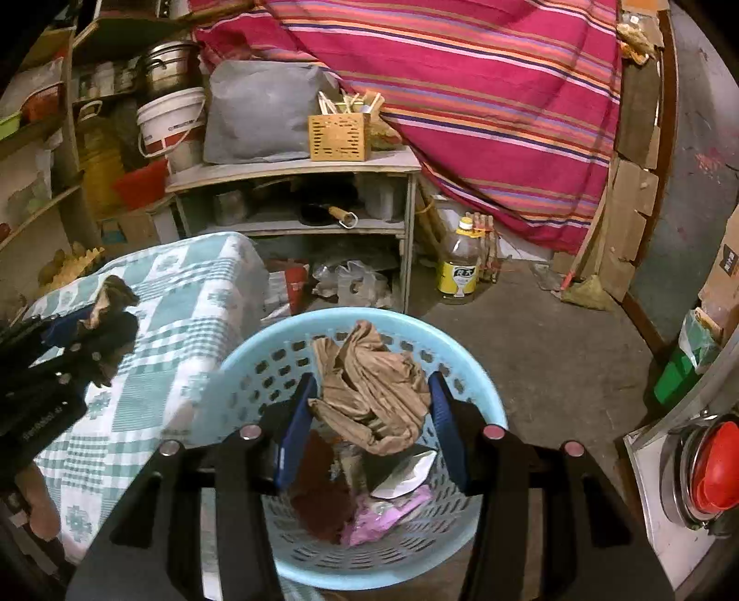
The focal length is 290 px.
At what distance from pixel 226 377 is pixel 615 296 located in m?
1.644

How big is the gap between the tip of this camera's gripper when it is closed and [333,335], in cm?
17.1

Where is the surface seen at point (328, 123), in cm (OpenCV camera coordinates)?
(-10.8, -46.0, 61.9)

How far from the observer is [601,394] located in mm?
714

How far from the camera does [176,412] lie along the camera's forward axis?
20.5cm

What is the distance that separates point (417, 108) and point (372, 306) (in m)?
0.746

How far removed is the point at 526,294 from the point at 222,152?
4.482ft

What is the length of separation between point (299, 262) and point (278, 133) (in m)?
0.484

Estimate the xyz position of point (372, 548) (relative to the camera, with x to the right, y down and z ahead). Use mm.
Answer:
(1, 263, 221)

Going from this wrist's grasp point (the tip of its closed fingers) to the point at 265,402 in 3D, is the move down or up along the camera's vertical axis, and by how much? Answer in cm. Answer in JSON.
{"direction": "down", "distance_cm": 7.0}

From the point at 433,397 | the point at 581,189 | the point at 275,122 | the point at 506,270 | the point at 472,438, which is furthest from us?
the point at 506,270

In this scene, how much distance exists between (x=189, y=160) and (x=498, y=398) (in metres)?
1.184

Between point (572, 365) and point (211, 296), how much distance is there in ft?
3.584

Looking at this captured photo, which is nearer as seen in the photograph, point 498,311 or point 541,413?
point 541,413

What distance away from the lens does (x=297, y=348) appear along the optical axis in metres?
0.287

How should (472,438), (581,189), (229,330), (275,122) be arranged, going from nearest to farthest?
(472,438) → (229,330) → (275,122) → (581,189)

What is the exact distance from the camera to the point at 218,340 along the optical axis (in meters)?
0.287

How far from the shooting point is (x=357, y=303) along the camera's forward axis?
3.374ft

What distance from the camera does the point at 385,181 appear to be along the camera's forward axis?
0.736m

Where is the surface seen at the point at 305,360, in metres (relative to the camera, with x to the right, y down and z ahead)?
(-0.072, 0.062, 0.300)

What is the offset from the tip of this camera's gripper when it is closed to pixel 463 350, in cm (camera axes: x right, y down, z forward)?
(8.3, 0.6, 11.9)

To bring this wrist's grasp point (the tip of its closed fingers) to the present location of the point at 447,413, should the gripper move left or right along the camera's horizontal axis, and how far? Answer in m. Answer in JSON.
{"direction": "right", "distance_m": 0.025}

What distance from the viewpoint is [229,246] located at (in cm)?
45.2

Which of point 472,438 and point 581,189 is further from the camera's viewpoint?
point 581,189

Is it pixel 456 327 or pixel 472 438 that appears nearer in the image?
pixel 472 438

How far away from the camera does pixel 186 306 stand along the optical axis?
326mm

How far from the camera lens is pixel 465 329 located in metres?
0.986
